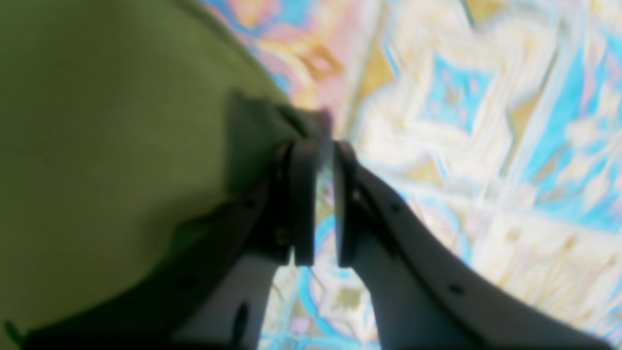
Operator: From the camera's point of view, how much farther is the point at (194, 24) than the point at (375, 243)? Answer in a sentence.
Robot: Along the depth axis, the point at (194, 24) lies beyond the point at (375, 243) by 2.8 cm.
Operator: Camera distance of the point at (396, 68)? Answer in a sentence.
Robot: From the lens, the point at (396, 68) is about 12.0 cm away.
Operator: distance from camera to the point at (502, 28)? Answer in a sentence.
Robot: The range from the camera to the point at (502, 28) is 11.8 cm.
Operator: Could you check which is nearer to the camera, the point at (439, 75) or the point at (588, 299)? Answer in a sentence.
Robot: Measured from the camera, the closer of the point at (439, 75) and the point at (588, 299) is the point at (439, 75).
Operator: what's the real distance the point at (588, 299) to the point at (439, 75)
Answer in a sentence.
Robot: distance from the point at (588, 299) to the point at (439, 75) is roughly 15.2 cm
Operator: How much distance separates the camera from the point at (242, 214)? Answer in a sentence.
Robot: Along the camera's viewing axis, the point at (242, 214) is 8.1 cm out.
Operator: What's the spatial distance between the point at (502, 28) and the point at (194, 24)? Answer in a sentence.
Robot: A string stretched from the point at (502, 28) to the point at (194, 24) would measure 12.1 cm.
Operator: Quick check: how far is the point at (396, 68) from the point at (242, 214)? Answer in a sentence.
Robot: A string stretched from the point at (396, 68) to the point at (242, 214) would measure 8.6 cm.
